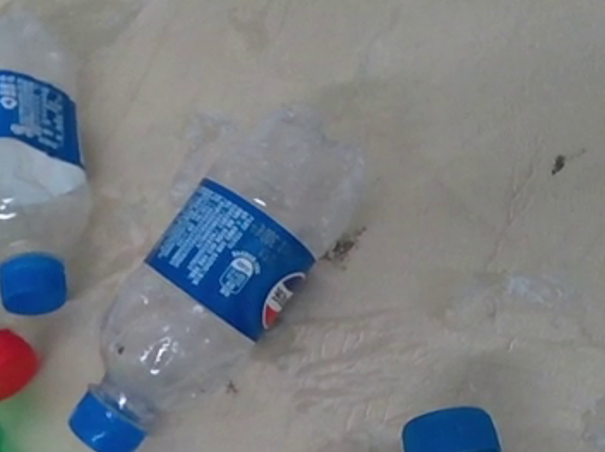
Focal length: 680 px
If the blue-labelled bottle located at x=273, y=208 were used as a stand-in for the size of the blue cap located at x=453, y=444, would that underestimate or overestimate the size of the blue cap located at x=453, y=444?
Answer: overestimate
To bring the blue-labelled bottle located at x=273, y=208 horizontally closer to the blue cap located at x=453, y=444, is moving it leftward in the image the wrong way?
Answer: yes
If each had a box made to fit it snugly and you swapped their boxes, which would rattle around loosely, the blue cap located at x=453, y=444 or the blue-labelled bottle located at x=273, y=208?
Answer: the blue cap
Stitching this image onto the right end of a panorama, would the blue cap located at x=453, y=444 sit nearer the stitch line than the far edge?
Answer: no
